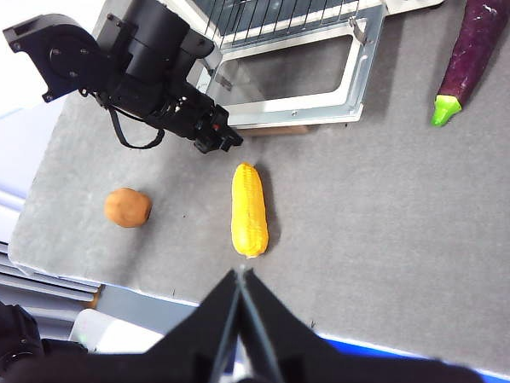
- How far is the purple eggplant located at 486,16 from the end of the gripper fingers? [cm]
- 42 centimeters
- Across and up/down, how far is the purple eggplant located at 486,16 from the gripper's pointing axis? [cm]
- right: 25 centimeters / up: 11 centimeters
